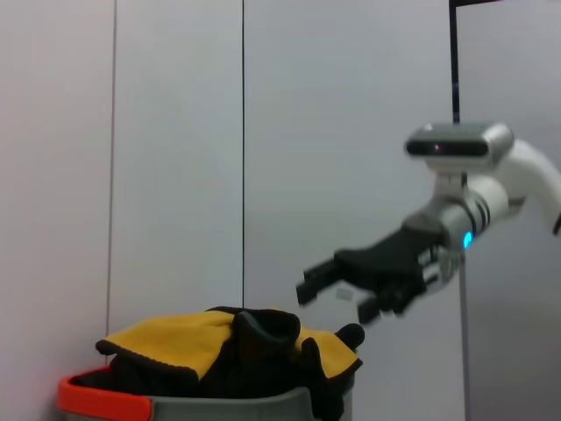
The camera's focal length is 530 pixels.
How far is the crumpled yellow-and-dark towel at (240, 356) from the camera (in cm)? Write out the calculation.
Actual span ~ 27.4 cm
Endpoints: (105, 337), (354, 373)
Span in the image = sqrt((354 - 105)**2 + (373 - 337)**2) = 252 px
Distance = focal length * actual span / span in the image = 530 * 27.4 / 252 = 57.6 cm
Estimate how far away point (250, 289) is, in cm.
97.4
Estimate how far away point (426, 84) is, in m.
0.95
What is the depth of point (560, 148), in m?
1.00
